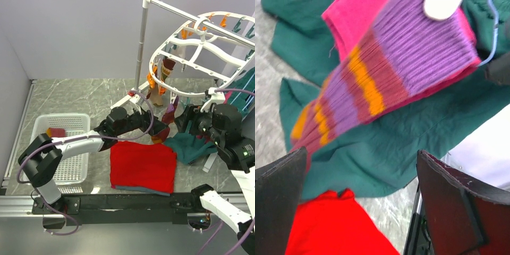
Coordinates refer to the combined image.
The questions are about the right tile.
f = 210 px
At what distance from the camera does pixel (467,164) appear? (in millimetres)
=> Roughly 697 millimetres.
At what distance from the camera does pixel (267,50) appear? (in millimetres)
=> Roughly 464 millimetres.
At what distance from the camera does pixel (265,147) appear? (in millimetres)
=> Roughly 343 millimetres.
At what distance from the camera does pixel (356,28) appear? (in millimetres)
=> Roughly 371 millimetres.
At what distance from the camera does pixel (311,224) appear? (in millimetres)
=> Roughly 279 millimetres.
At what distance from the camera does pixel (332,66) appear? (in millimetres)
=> Roughly 497 millimetres.
